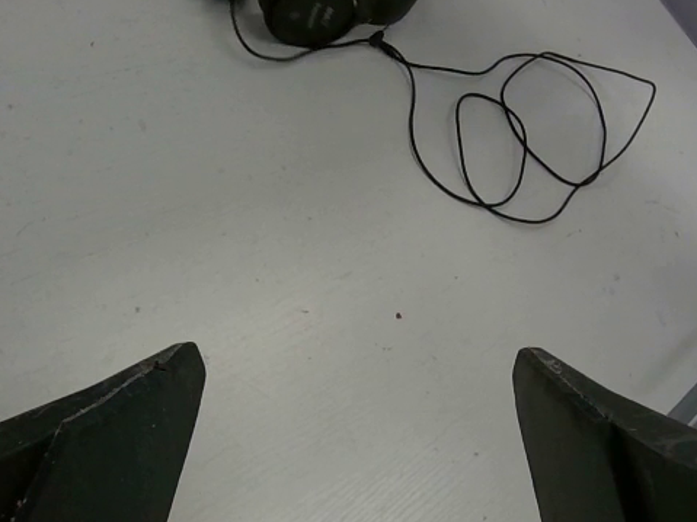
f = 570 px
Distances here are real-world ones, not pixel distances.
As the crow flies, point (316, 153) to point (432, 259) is 10.8 centimetres.
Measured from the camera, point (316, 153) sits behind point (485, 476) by 5.2 centimetres.
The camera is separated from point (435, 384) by 35.8 centimetres.
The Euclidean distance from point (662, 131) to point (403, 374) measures 39.4 centimetres.
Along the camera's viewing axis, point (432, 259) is 39.6 centimetres out.
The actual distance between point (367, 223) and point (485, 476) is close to 18.0 centimetres.
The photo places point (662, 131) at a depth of 55.3 centimetres.
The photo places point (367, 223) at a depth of 38.9 centimetres.
